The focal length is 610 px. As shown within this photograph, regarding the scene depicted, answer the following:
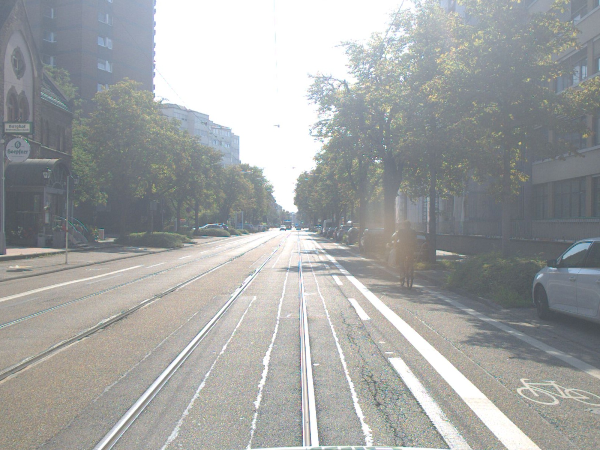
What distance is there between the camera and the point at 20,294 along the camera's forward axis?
13.3 metres

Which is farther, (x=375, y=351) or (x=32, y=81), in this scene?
(x=32, y=81)

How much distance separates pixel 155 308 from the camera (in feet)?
36.2

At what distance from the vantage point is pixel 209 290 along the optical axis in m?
14.1

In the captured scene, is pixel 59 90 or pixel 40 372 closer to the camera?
pixel 40 372

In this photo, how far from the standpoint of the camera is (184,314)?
10299 mm

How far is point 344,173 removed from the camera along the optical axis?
163 ft

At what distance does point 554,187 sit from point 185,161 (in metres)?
26.4

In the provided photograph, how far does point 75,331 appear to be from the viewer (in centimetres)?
864

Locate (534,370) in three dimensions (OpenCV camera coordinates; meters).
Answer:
(2.63, 1.56, 6.72)

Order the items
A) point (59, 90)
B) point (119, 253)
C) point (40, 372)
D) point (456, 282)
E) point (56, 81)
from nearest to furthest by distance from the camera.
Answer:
point (40, 372)
point (456, 282)
point (119, 253)
point (59, 90)
point (56, 81)

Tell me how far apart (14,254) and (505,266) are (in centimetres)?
1899

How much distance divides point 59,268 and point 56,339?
1432cm

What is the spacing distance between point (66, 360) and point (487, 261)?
1074cm

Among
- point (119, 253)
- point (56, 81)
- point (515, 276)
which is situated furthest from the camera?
point (56, 81)

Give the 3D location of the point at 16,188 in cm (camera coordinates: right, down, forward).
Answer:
(-1396, -174, 3038)

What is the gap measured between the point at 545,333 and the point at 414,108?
44.2ft

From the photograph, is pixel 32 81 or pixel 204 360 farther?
pixel 32 81

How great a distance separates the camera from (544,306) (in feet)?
35.4

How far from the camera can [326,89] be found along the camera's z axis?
3127 cm

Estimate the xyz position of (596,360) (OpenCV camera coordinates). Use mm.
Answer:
(3652, 1590, 7332)

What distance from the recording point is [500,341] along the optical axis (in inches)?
328

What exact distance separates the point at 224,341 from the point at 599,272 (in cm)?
558
